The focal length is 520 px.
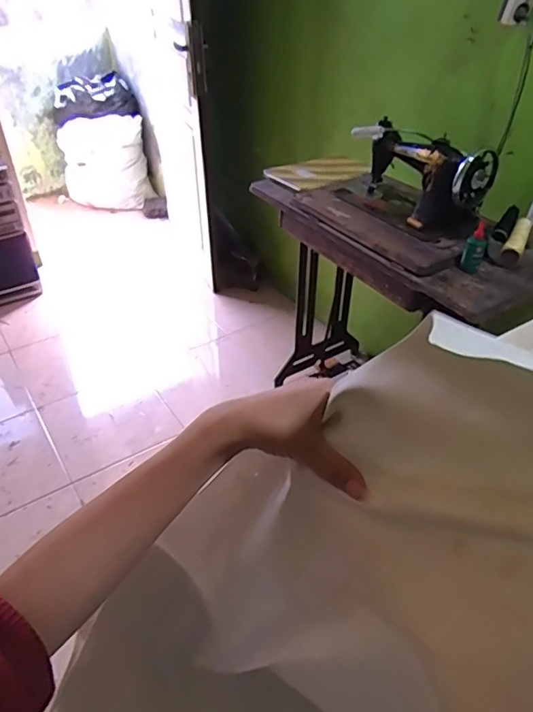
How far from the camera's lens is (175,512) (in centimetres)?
38.1

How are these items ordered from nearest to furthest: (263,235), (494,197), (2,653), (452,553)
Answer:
(2,653), (452,553), (494,197), (263,235)

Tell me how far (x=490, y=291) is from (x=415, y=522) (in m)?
0.881

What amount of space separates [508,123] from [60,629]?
1352 mm

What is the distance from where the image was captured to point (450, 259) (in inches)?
46.58

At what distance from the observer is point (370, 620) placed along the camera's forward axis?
384mm

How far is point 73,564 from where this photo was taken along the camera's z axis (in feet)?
1.155

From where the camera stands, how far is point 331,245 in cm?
132.2

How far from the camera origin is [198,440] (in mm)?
378

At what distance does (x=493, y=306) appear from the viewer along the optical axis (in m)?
1.069

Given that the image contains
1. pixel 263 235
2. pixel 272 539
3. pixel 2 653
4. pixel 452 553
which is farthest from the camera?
pixel 263 235

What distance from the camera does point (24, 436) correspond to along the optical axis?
5.719 feet

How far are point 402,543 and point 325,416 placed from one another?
0.104 meters

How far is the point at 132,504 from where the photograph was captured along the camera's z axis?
0.370 metres

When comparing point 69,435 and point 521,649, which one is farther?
point 69,435

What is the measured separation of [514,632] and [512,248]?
1.014m

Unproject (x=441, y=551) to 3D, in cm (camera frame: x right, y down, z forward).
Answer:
(11.6, 12.9, 34.5)

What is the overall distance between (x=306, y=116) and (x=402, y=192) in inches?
23.17

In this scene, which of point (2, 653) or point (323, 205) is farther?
point (323, 205)

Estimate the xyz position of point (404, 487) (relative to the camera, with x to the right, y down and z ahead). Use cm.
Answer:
(9.6, 9.1, 36.1)

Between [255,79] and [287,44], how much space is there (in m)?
0.153

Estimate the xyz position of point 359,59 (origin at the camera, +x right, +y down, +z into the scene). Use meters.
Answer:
(0.292, -0.933, 1.643)

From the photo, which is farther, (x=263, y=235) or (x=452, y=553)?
(x=263, y=235)
